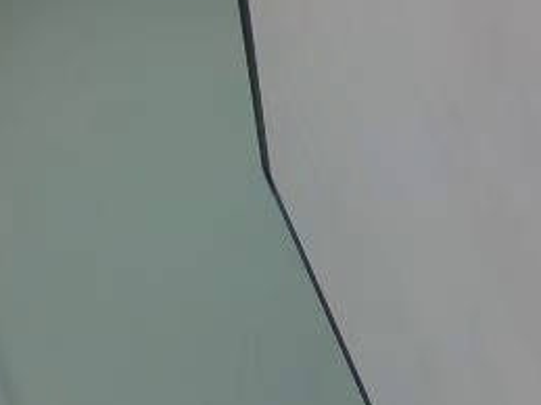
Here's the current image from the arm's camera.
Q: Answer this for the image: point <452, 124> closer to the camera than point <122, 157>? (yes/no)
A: Yes
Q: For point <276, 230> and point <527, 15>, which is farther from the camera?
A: Point <276, 230>
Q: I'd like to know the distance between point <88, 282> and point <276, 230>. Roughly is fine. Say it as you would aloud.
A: Twenty-four centimetres
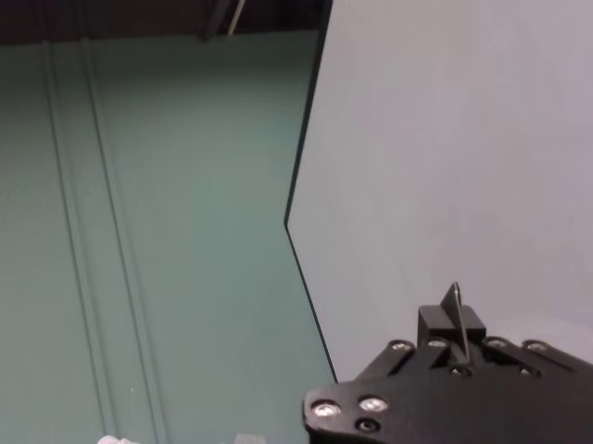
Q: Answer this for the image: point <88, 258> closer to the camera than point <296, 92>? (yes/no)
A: Yes
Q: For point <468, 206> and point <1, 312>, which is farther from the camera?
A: Point <1, 312>
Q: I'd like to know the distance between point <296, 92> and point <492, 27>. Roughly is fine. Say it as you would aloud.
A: One hundred sixty-four centimetres
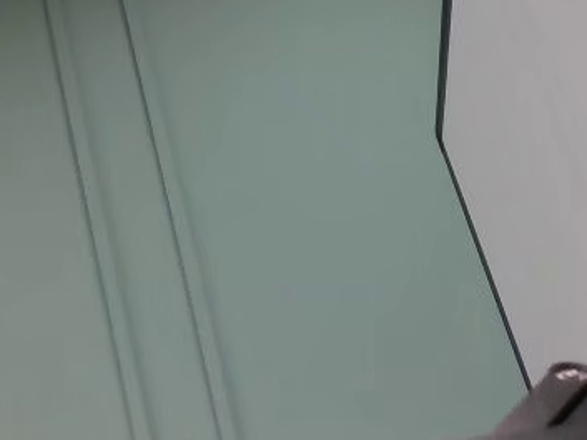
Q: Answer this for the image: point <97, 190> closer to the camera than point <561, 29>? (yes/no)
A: No
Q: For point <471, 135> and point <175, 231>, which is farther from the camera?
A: Point <175, 231>
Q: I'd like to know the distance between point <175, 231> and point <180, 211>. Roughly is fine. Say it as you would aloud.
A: Three centimetres
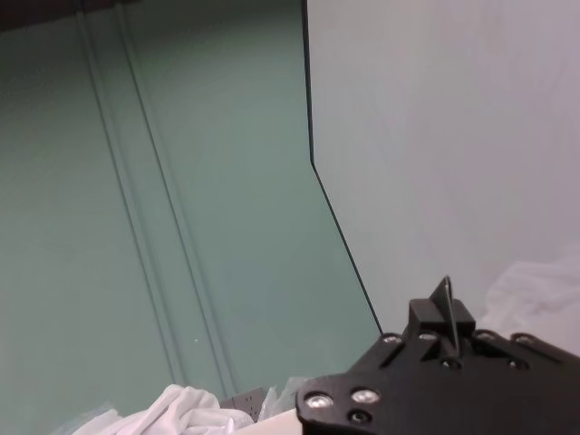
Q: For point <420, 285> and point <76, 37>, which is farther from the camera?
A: Point <76, 37>
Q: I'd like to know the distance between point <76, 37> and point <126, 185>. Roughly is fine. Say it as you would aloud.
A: Fifty-five centimetres
